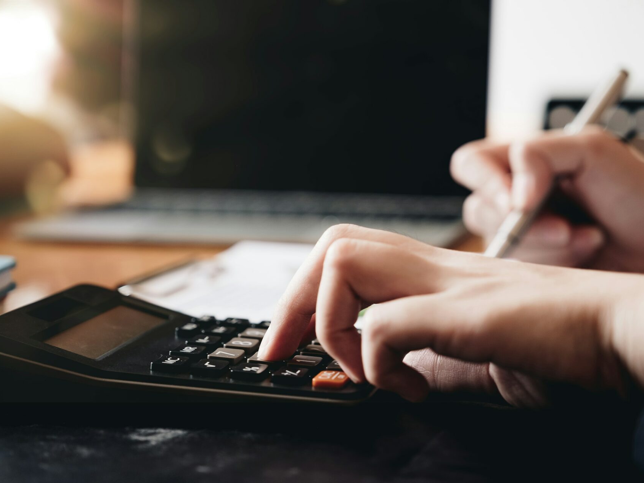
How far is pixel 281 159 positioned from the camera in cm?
92

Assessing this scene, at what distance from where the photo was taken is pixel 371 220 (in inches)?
33.9

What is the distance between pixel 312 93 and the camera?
2.98 ft

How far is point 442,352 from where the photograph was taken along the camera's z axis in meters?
0.29

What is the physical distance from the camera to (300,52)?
90 centimetres

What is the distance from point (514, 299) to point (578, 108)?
0.82 metres

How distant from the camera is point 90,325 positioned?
376 millimetres

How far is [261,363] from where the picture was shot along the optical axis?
33cm

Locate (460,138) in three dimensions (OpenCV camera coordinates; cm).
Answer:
(20, -15, 86)

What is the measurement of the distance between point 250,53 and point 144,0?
198 mm

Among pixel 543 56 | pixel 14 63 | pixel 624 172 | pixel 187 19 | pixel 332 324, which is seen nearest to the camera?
pixel 332 324

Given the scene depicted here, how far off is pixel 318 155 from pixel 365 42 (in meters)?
0.18

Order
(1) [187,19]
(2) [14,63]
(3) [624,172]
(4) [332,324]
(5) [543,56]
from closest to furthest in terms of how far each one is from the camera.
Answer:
(4) [332,324] < (3) [624,172] < (1) [187,19] < (2) [14,63] < (5) [543,56]

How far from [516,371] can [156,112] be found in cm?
80

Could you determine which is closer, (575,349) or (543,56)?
(575,349)

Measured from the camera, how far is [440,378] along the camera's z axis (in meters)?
0.34

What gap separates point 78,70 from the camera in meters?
1.27

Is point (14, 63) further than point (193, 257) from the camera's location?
Yes

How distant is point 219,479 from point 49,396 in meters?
0.12

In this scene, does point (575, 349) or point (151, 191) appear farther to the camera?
point (151, 191)

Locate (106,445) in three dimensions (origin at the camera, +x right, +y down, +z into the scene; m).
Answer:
(-0.10, 0.09, 0.28)

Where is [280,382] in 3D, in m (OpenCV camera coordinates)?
(-0.02, 0.07, 0.31)

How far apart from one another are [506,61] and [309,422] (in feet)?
5.73
